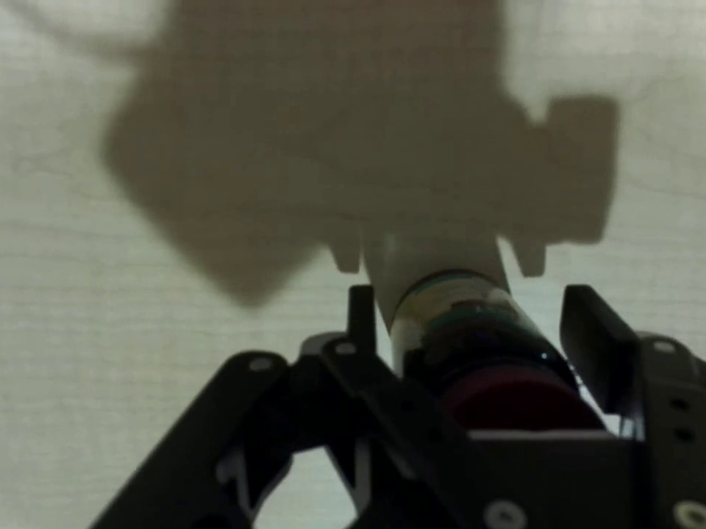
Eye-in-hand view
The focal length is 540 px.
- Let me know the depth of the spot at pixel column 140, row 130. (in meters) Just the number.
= 0.200
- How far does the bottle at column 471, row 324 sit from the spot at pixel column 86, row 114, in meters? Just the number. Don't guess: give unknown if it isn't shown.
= 0.156
